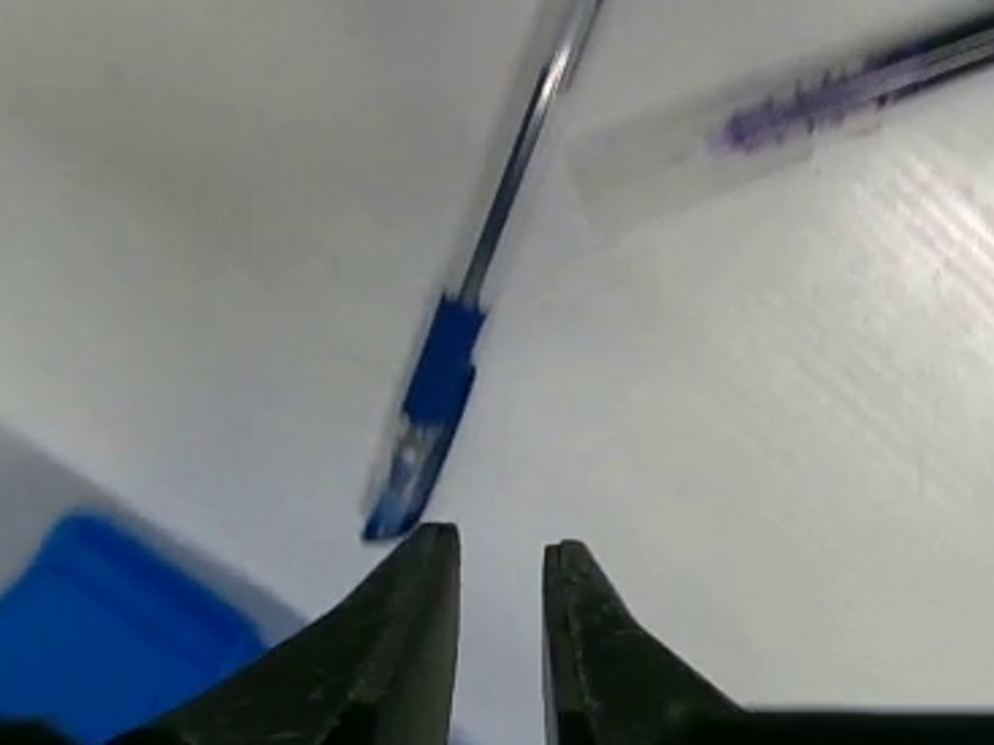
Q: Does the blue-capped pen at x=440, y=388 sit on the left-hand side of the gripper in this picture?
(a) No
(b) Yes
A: b
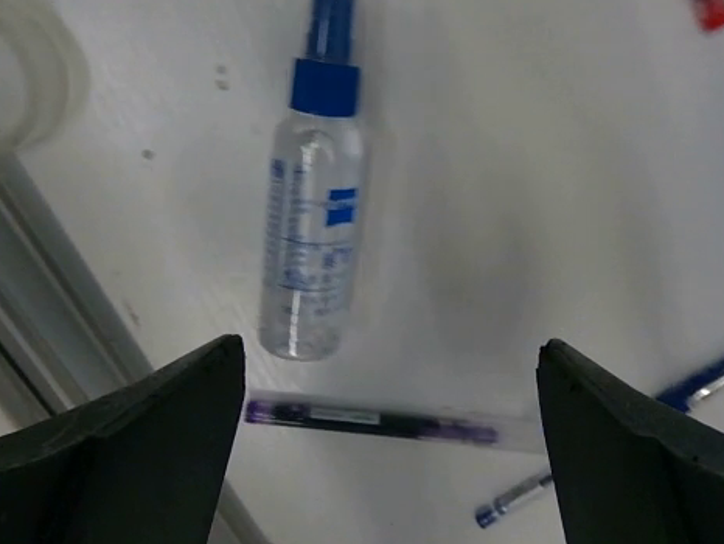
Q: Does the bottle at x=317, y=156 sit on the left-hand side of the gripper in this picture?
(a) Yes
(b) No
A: a
